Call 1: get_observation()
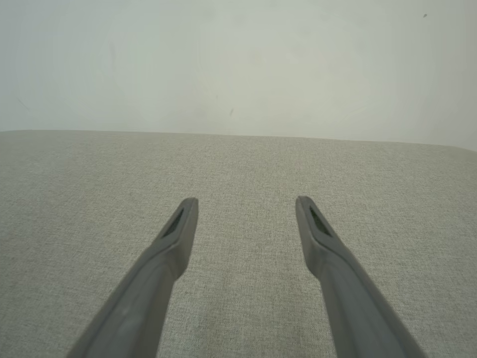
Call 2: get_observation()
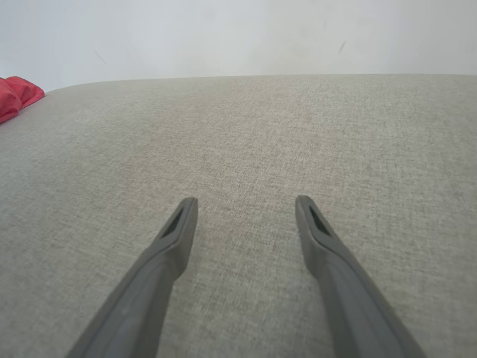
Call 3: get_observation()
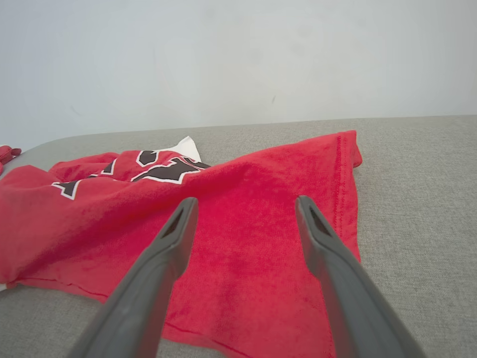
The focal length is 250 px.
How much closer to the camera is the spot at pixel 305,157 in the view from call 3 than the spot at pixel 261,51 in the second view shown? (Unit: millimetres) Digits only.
264
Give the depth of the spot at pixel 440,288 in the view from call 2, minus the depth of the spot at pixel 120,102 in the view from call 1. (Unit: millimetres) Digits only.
-575
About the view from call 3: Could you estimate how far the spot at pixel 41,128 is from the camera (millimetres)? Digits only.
817
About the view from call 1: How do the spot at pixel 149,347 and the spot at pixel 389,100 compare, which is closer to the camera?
spot at pixel 149,347
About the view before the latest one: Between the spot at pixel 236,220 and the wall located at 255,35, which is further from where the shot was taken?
wall located at 255,35
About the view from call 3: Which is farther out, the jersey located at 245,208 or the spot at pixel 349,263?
jersey located at 245,208
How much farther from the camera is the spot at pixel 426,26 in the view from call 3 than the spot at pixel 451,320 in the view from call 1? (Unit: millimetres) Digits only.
281
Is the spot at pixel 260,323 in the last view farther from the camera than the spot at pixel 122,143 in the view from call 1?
No.
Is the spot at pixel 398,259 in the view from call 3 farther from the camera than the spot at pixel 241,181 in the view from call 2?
Yes.
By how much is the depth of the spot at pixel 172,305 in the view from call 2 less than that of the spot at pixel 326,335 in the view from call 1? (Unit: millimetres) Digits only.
64
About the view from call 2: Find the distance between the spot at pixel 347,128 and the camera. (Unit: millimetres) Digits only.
151
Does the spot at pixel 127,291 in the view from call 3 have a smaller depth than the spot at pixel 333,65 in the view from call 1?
Yes.
